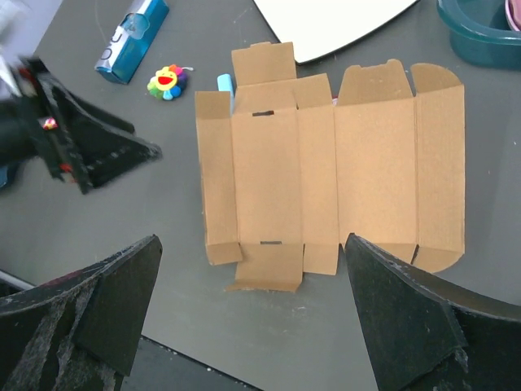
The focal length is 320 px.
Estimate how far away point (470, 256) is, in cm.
37.5
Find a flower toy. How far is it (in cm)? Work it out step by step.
Position in the image: (167, 85)
Opposite edges: (159, 99), (176, 66)
Size in pixels = sqrt((176 - 159)**2 + (99 - 66)**2) = 37 px
True size ~ 6.7 cm
Distance = focal length * true size / size in pixels = 320 * 6.7 / 37 = 57.9 cm
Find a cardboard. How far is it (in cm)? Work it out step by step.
Position in the image: (303, 171)
Opposite edges: (200, 166), (464, 166)
Size in pixels = 464 - 200 = 264 px
True size ~ 31.8 cm
Distance = focal length * true size / size in pixels = 320 * 31.8 / 264 = 38.5 cm
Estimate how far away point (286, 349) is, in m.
0.396
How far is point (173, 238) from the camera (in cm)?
48.3
